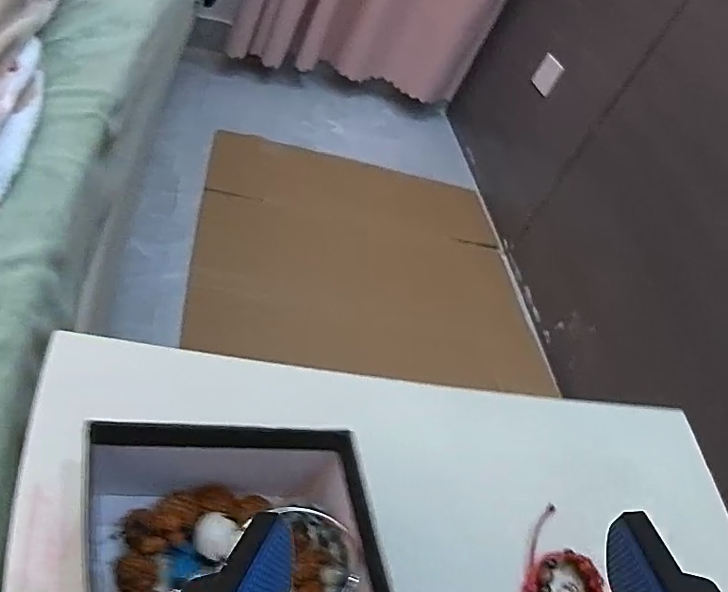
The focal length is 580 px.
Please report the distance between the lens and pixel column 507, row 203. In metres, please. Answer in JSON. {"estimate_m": 1.360}
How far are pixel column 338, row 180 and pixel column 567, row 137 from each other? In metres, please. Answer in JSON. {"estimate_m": 0.516}
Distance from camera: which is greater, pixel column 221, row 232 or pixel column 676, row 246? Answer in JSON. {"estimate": "pixel column 221, row 232"}
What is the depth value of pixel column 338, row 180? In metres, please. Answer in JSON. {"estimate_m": 1.304}
